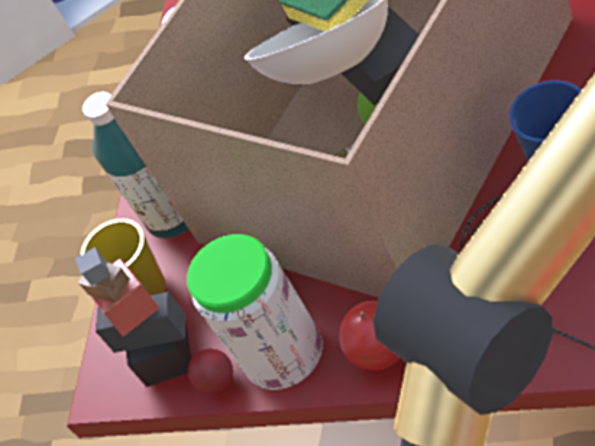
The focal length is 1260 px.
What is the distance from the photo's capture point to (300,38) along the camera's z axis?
4.076ft

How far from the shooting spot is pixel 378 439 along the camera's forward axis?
6.649ft

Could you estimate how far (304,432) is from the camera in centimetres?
208.0

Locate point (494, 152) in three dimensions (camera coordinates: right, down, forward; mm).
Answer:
(195, -70, 1246)

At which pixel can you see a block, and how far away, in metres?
(107, 284), 1.120 metres

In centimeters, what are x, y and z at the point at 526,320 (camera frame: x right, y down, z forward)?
(13.2, 5.7, 72.3)

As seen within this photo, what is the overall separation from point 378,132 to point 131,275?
0.268 meters

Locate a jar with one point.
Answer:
(255, 312)

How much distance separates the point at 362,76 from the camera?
122.7cm

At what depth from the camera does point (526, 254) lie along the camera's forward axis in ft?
2.340

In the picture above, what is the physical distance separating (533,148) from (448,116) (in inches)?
3.25

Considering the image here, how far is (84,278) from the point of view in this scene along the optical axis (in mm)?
1133

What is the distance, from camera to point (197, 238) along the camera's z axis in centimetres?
130.7

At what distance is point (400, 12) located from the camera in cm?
141.6

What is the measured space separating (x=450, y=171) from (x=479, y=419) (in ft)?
1.513
